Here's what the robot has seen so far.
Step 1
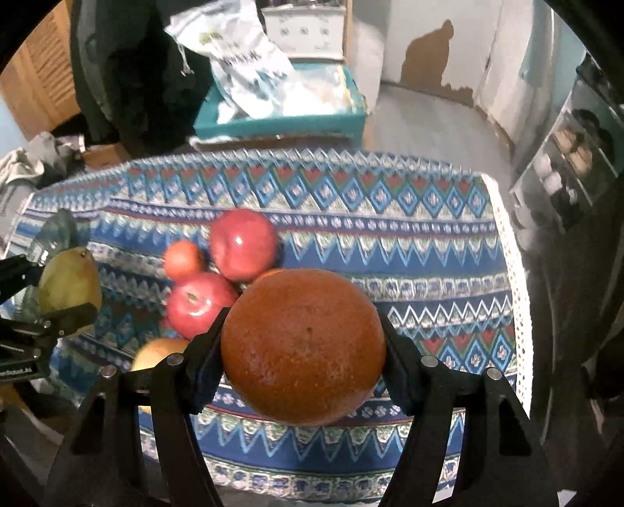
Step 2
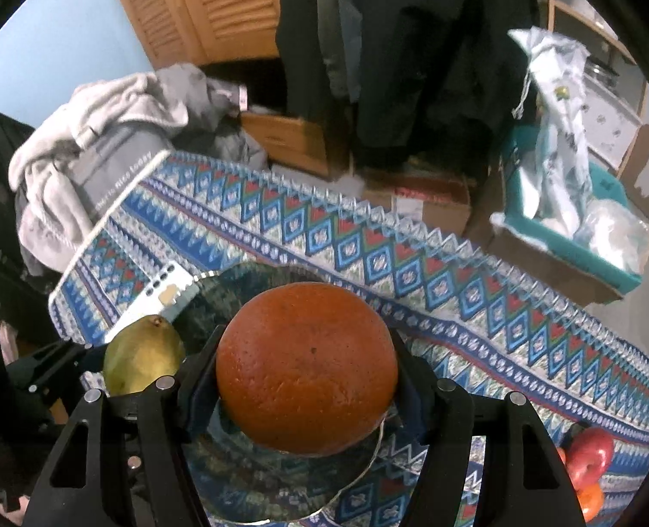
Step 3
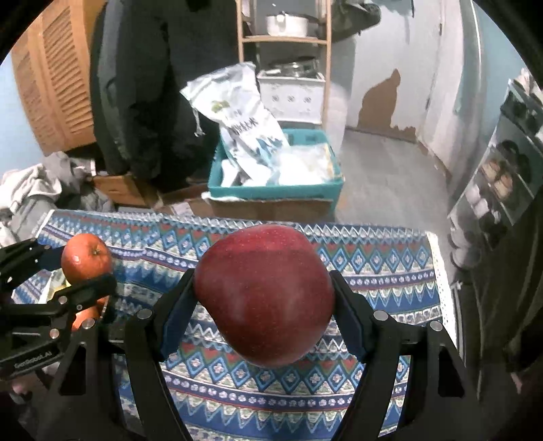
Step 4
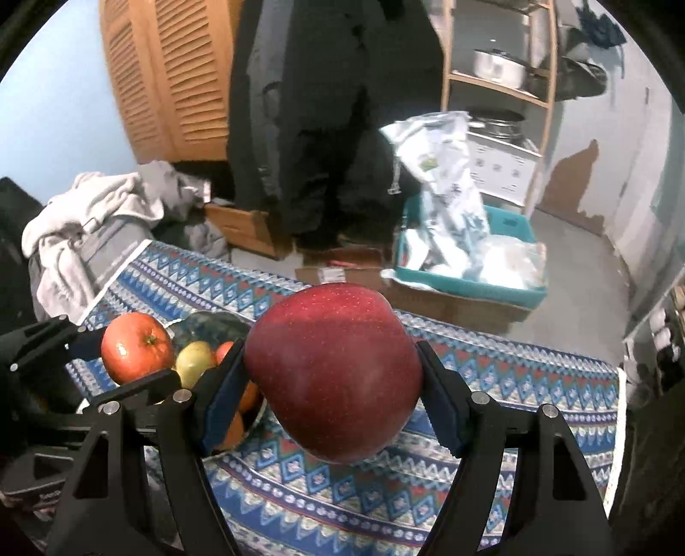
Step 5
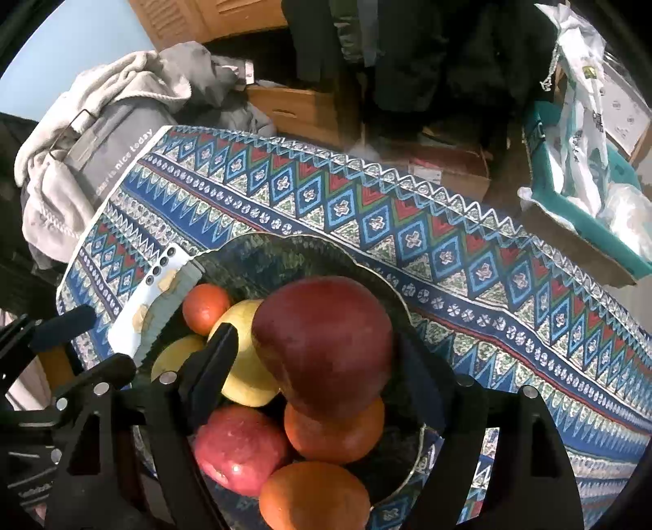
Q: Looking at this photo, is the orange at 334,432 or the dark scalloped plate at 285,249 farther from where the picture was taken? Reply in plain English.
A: The dark scalloped plate is the more distant one.
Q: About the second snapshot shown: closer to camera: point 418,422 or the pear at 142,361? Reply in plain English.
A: That's point 418,422.
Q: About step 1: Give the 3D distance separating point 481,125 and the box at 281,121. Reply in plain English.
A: The distance is about 140.7 centimetres.
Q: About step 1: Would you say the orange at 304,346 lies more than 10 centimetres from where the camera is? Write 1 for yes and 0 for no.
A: 0
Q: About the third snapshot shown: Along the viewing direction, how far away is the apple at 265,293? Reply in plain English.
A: 7.2 centimetres or so.
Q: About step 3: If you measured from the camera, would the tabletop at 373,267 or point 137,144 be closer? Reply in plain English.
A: Going with the tabletop at 373,267.
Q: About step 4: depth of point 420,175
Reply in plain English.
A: The camera is 45.2 centimetres from point 420,175.
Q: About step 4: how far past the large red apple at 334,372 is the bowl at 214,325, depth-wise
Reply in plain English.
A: Just about 34.9 centimetres.
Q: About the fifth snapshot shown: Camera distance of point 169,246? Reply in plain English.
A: Close to 26.8 centimetres.
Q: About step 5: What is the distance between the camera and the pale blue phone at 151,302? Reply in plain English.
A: 24.0 centimetres or so.
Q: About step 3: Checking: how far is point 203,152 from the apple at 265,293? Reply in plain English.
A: Straight line: 63.1 centimetres.
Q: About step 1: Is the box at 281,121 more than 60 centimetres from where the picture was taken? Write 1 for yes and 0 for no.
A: 0
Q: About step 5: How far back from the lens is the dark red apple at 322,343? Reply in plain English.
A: 9.2 centimetres from the camera.
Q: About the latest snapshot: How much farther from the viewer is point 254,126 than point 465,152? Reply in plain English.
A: 20.6 centimetres farther.
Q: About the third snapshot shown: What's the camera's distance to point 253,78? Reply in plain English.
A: Its depth is about 50.6 centimetres.
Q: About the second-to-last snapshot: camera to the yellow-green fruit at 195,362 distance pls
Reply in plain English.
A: Roughly 32.2 centimetres from the viewpoint.
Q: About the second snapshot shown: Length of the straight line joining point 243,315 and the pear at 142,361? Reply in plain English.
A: My estimate is 9.0 centimetres.
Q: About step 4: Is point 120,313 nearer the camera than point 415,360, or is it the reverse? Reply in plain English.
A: Point 415,360 is nearer.
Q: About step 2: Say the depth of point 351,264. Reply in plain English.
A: Roughly 28.1 centimetres from the viewpoint.
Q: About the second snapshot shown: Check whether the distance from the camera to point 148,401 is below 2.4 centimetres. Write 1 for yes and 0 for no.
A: 0
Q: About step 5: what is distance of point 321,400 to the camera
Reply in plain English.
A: Its depth is about 9.4 centimetres.
